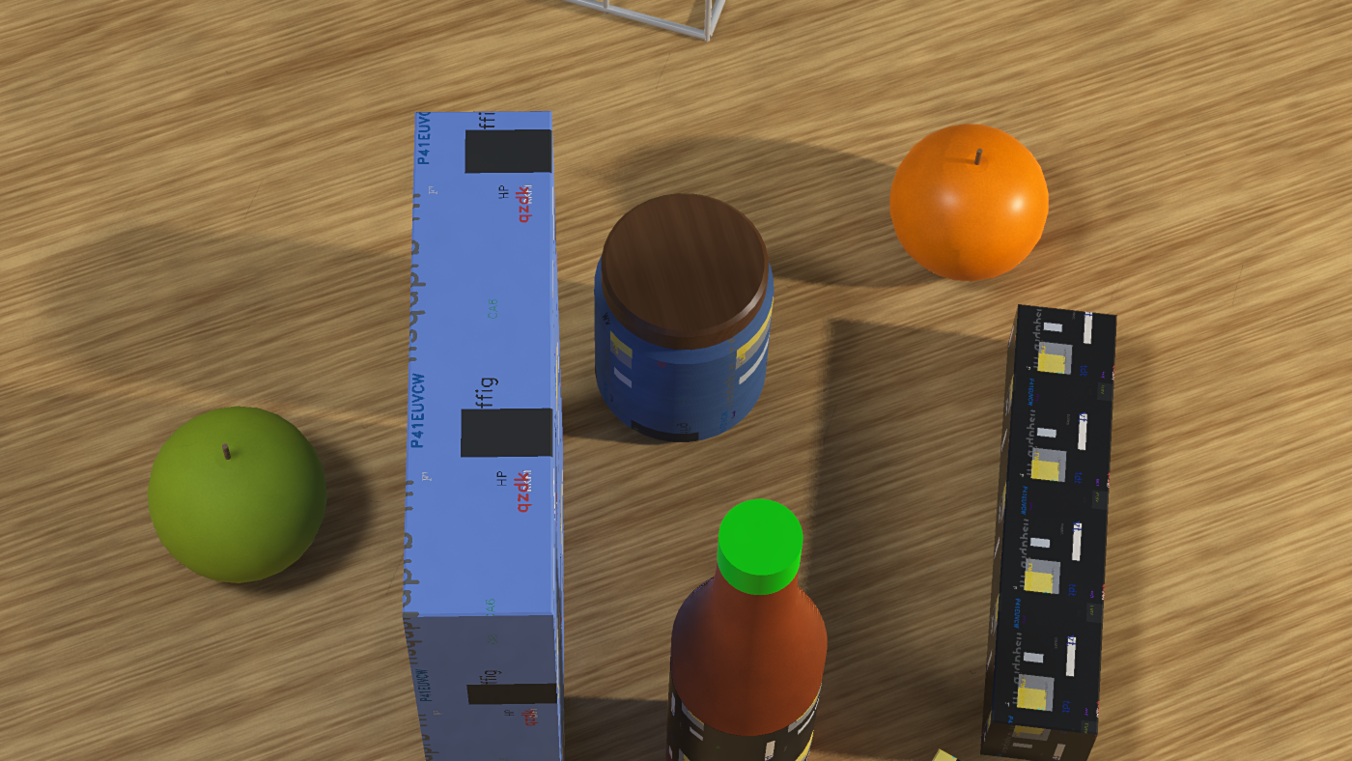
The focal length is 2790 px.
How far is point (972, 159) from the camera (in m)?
1.26
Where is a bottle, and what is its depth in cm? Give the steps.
Location: (747, 648)
Opposite edges: (673, 628), (825, 635)
Apparent size = √((825 - 673)² + (635 - 628)²) = 152 px
Real size ≈ 5.8 cm
Distance from the camera = focal length · real size / apparent size = 2790 · 5.8 / 152 = 106.5 cm
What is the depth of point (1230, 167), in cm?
134.5
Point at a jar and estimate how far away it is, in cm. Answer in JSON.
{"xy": [682, 318], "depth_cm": 118.4}
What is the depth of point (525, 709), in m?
1.01
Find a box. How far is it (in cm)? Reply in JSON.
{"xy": [485, 440], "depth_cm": 96.3}
